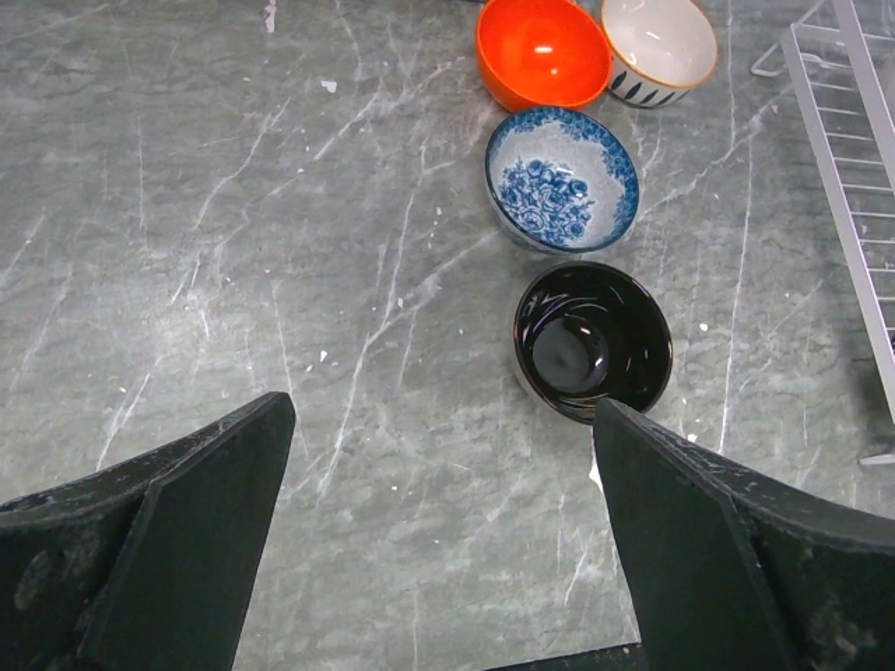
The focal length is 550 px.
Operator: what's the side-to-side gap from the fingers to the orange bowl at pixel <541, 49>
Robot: Approximately 7.5 cm right.
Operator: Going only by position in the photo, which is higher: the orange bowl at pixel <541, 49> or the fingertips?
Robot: The orange bowl at pixel <541, 49> is higher in the photo.
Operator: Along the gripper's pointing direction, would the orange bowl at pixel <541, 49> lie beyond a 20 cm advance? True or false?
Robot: true
